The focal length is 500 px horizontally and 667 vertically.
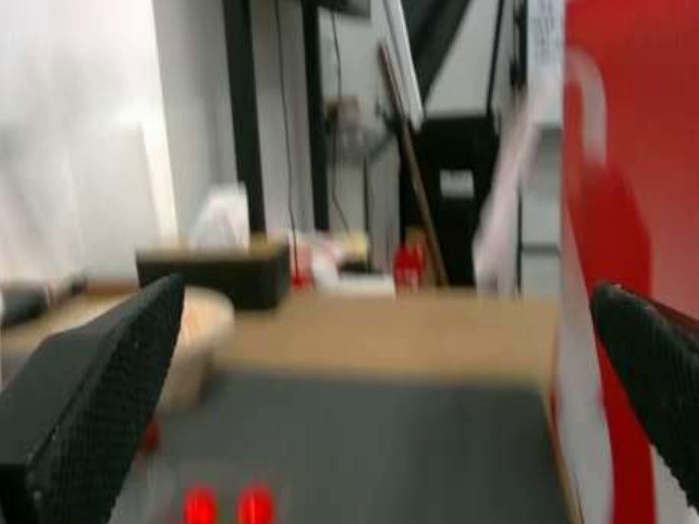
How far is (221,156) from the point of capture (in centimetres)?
100.5

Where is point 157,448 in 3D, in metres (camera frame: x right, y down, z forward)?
(-0.193, 0.141, 0.492)

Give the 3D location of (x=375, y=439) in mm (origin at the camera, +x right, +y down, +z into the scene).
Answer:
(25, 130, 481)

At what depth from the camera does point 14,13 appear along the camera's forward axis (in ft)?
2.812

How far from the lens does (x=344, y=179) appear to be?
1830mm

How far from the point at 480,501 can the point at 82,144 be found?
2.665 ft

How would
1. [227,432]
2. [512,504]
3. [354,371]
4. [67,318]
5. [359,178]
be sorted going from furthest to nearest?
[359,178], [67,318], [354,371], [227,432], [512,504]

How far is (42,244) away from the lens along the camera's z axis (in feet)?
3.089

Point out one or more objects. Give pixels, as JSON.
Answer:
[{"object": "shallow beige bowl", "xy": [194, 329]}]

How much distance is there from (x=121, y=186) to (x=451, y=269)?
2134 millimetres

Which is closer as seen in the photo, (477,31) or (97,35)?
(97,35)

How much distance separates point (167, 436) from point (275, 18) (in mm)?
876

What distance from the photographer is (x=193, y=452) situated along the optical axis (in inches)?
18.97

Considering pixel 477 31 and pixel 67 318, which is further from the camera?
pixel 477 31

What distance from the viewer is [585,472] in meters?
0.328

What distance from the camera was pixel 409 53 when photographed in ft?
4.013

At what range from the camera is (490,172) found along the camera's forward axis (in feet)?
8.356

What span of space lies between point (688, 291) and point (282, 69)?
113.3 centimetres
